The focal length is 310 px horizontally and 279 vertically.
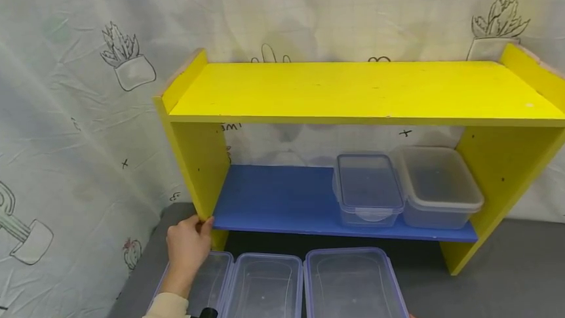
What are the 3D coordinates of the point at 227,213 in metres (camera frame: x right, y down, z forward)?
(-0.110, 0.120, 0.595)

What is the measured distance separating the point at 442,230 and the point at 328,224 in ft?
0.664

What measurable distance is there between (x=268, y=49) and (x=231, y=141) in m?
0.238

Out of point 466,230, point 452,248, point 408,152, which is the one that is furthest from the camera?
point 452,248

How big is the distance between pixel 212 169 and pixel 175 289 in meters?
0.250

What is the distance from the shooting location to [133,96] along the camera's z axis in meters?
0.591

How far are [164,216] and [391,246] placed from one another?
0.578 m

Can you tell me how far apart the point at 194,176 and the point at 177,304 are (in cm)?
22.0

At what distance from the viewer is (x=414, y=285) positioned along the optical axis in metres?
0.605

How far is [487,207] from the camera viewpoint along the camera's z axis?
516 mm

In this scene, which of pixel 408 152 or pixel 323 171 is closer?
pixel 408 152

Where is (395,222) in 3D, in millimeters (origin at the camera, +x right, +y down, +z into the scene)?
(211, 132, 566)

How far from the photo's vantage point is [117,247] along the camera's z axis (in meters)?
0.597

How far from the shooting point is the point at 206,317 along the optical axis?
0.468m

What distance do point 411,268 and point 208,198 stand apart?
458 mm

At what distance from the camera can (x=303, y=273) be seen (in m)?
0.555

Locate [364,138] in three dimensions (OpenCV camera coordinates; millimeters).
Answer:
(170, -46, 644)

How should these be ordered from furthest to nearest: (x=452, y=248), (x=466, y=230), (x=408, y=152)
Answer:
(x=452, y=248) → (x=408, y=152) → (x=466, y=230)

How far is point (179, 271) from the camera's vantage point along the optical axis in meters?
0.469

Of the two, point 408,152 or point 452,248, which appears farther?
point 452,248

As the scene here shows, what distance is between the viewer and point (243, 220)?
0.579 m

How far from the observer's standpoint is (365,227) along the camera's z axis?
1.847 ft
